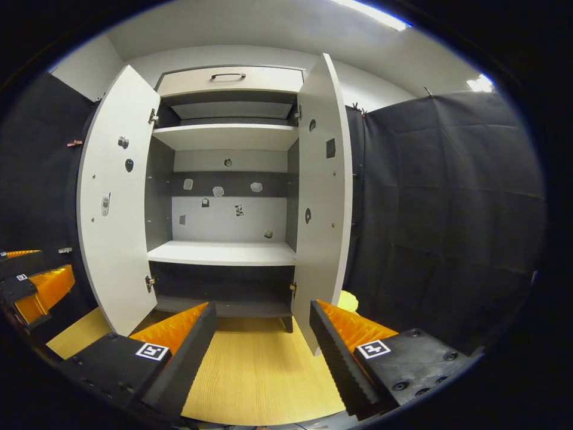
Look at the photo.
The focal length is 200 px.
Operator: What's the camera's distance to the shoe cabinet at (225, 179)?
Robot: The camera is separated from the shoe cabinet at (225, 179) by 677 millimeters.
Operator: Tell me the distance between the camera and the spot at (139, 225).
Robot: The distance from the camera to the spot at (139, 225) is 391 millimeters.
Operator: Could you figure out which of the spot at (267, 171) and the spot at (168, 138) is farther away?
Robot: Comparing how far the spot at (267, 171) and the spot at (168, 138) are from the camera, the farther is the spot at (267, 171).
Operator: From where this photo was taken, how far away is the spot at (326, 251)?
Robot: The spot at (326, 251) is at a depth of 315 millimeters.
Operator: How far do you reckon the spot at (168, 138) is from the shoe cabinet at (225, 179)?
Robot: Between the spot at (168, 138) and the shoe cabinet at (225, 179), the distance is 276 millimeters.
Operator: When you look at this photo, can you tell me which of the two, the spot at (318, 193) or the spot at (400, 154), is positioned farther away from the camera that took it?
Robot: Of the spot at (318, 193) and the spot at (400, 154), the one with the larger depth is the spot at (400, 154).
